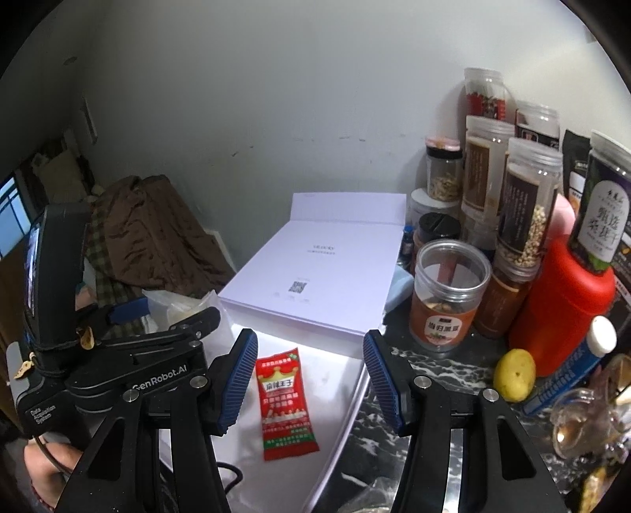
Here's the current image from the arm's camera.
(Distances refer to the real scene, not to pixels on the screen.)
**How far do you reckon the point at x=241, y=473 is from the point at x=314, y=282?**
Around 9.9 in.

**How do the point at x=241, y=473 and the point at x=283, y=127 compare, which is closer to the camera?**
The point at x=241, y=473.

**Camera-to-point at x=249, y=289 range?**
Around 12.9 in.

**Given the point at x=462, y=405 and the point at x=181, y=182, return the one closer to the camera.**
The point at x=462, y=405.

**need distance the point at x=283, y=127 to the point at x=181, y=182**
Around 20.8 in.

